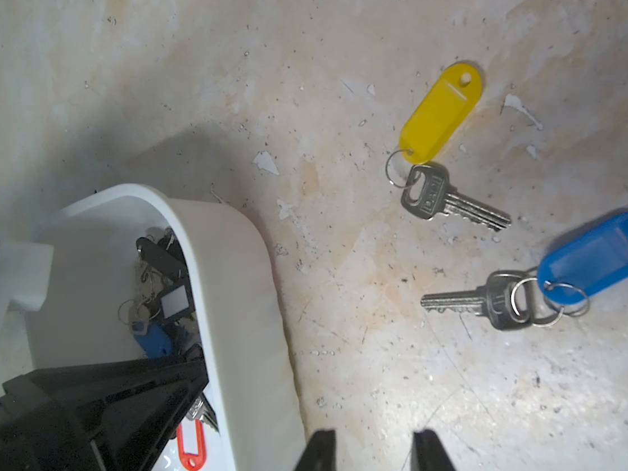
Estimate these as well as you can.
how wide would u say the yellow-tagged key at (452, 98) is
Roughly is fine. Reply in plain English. To fit around the yellow-tagged key at (452, 98), the fingers should spread 2 cm.
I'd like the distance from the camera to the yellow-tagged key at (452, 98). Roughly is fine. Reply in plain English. The yellow-tagged key at (452, 98) appears at a camera distance of 17 cm.
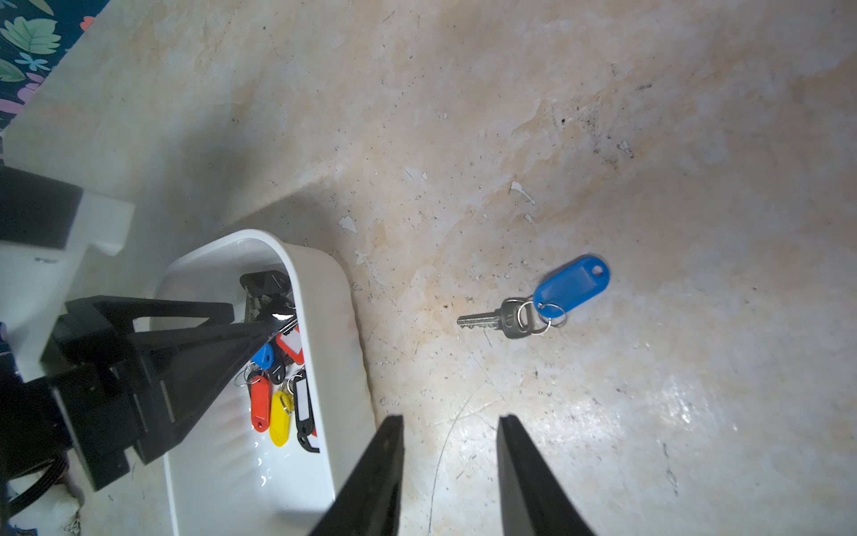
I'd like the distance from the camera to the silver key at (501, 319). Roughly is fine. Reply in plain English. The silver key at (501, 319) appears at a camera distance of 20 cm.
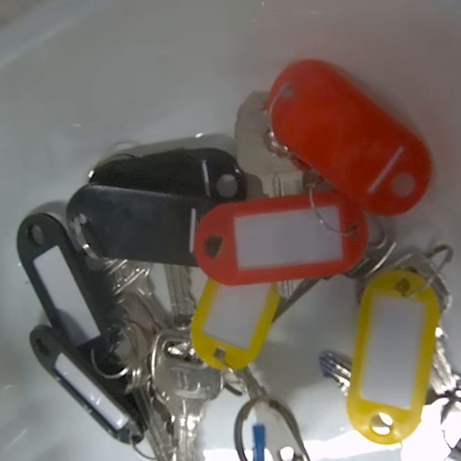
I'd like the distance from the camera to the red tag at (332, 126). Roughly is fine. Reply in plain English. The red tag at (332, 126) appears at a camera distance of 12 cm.
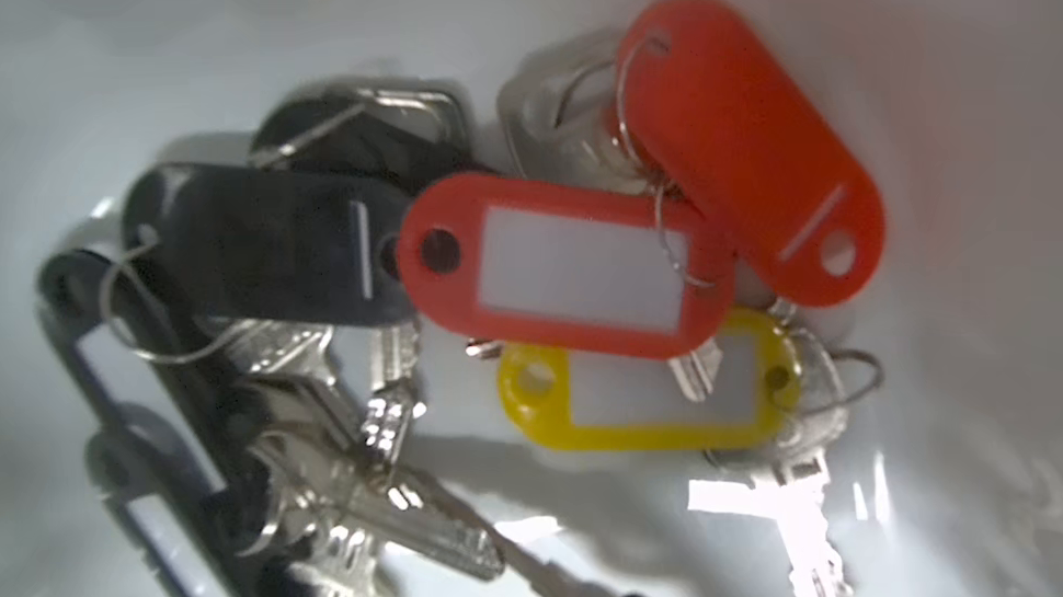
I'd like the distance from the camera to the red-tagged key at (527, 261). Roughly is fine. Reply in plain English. The red-tagged key at (527, 261) appears at a camera distance of 11 cm.
